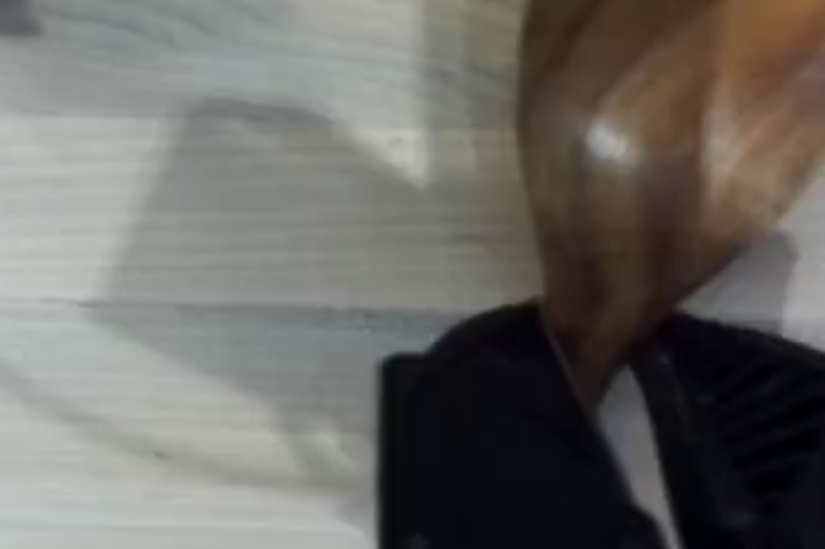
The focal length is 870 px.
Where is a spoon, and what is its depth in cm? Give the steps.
Position in the image: (714, 58)
Opposite edges: (528, 2), (813, 173)
Size in pixels = √((813 − 528)² + (173 − 2)²) = 332 px
Actual size ≈ 6.4 cm
Distance = focal length × actual size ÷ size in pixels = 870 × 6.4 ÷ 332 = 16.8 cm
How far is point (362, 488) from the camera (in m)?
0.232
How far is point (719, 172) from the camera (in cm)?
16.4
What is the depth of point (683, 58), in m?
0.159
